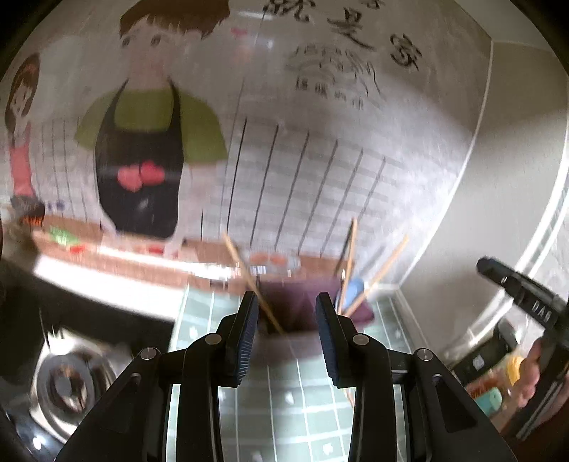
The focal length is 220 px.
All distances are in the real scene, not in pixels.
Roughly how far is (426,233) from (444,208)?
2.55 inches

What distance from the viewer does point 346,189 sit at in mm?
311

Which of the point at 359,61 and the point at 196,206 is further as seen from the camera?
the point at 196,206

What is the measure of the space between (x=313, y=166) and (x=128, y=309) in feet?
1.265

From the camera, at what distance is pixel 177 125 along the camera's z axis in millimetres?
230

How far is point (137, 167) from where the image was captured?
251mm

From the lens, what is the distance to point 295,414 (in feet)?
0.800

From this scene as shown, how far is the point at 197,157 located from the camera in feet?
0.852

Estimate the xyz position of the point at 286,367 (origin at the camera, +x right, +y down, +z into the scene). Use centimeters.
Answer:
(0.1, 20.4, 30.8)

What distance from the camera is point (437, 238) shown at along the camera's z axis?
365 millimetres

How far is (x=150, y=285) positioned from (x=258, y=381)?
268 mm

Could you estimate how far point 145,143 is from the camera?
23.5 centimetres

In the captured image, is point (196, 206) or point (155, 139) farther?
point (196, 206)

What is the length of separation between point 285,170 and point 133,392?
0.285 m

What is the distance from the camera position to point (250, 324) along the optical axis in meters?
0.099

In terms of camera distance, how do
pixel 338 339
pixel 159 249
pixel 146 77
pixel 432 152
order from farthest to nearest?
1. pixel 159 249
2. pixel 432 152
3. pixel 146 77
4. pixel 338 339

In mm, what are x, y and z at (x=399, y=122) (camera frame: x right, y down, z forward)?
(165, -170, 252)
